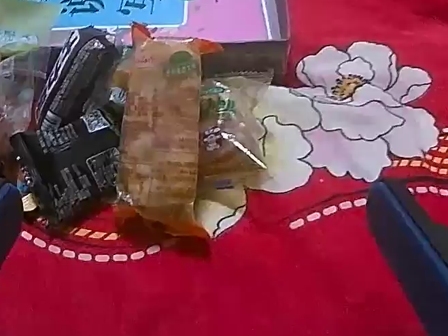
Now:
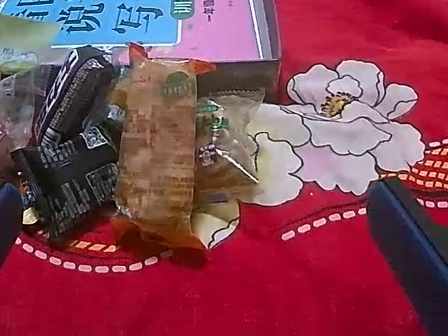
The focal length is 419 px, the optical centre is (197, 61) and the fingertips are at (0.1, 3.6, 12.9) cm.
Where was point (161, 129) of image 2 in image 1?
[163, 112]
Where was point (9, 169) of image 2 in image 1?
[8, 155]
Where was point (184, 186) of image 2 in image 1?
[187, 171]
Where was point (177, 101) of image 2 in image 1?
[181, 82]
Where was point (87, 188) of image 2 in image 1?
[87, 174]
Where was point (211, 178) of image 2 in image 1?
[216, 163]
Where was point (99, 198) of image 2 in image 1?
[100, 183]
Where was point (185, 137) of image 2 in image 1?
[189, 120]
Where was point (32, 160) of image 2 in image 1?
[31, 144]
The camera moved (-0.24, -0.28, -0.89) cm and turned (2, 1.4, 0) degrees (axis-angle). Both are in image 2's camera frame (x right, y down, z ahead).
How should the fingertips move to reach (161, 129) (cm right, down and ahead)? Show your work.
Match in image 1: (163, 112)
Lens distortion: small
With the camera's turn undone = (163, 112) rotated by (-2, -1.4, 0) degrees = (152, 127)
Disparity in x = 152 - 161 = -9 px, too small to triangulate
Depth by eye ≈ 19.2 cm
Right of the camera = (x - centre x) * depth / focal length = (161 - 197) * 19.2 / 419 = -1.6 cm
Down from the camera = (y - centre y) * depth / focal length = (129 - 61) * 19.2 / 419 = 3.1 cm
From the fingertips = (right, down, depth) - fingertips = (-1.6, 3.1, 19.2) - (0.1, 3.6, 12.9) = (-1.7, -0.5, 6.3) cm
If I closed now, would that point be between the fingertips? no
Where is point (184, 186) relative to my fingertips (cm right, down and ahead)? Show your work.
Match in image 1: (187, 171)
Lens distortion: small
With the camera's turn undone = (187, 171) rotated by (-2, -1.4, 0) degrees = (177, 187)
Disparity in x = 177 - 184 = -7 px, too small to triangulate
Depth by eye ≈ 18.2 cm
Right of the camera ≈ -0.6 cm
Down from the camera ≈ 5.6 cm
From the fingertips = (right, down, depth) - fingertips = (-0.6, 5.6, 18.2) - (0.1, 3.6, 12.9) = (-0.7, 2.0, 5.3) cm
If I closed now, would that point be between the fingertips? no
